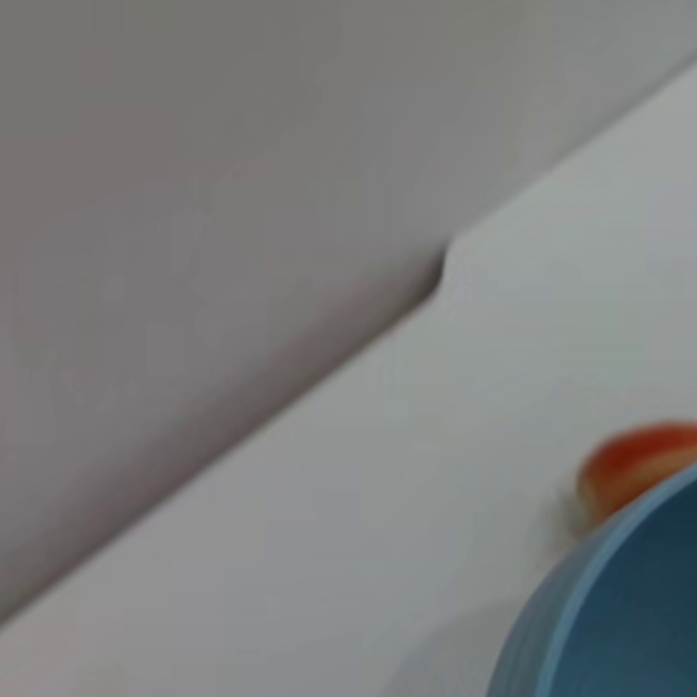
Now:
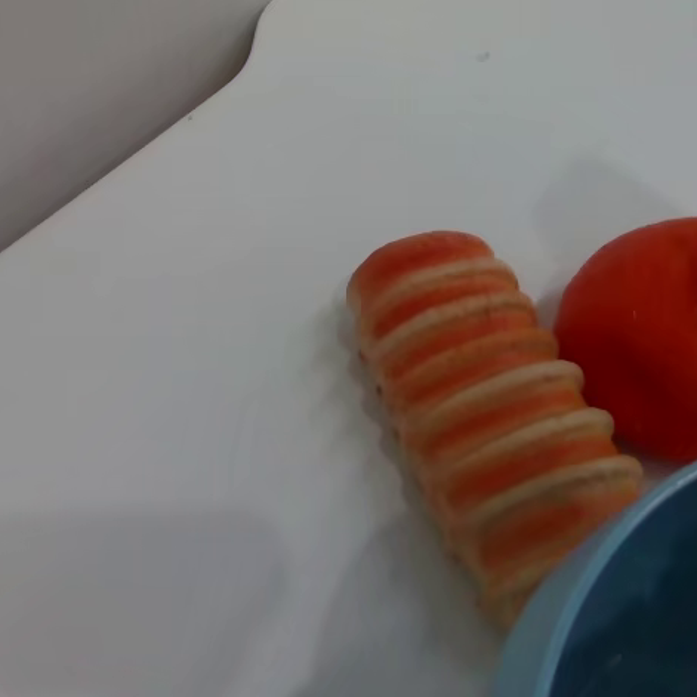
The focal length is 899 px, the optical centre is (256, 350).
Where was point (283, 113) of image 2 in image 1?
[480, 325]
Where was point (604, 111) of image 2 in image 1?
out of view
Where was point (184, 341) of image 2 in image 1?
[412, 535]
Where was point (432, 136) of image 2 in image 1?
[631, 340]
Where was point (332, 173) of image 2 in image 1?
[536, 377]
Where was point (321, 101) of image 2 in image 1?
[515, 313]
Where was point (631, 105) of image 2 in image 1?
out of view
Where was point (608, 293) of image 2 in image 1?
out of view
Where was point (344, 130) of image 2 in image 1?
[541, 338]
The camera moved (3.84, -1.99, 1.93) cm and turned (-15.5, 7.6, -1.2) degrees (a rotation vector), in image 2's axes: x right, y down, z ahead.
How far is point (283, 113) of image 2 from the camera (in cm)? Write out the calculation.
Match in image 1: (480, 325)
Lens distortion: small
With the camera's turn undone = (480, 325) rotated by (15.5, -7.6, 1.2) degrees = (366, 81)
Parallax in x = 366 - 283 = 83 px
Pixels from centre = 366 - 256 = 110 px
Depth = (focal length · move right - pixels from centre · move ahead) / parallax = (899 · 3.84 - 110 · 1.93) / 83 = (3452.16 - 212.3) / 83 = 3239.86 / 83 = 39.0 cm
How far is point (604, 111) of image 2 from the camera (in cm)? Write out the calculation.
Match in image 1: out of view, so can't triangulate
Depth by eye ≈ 39.5 cm
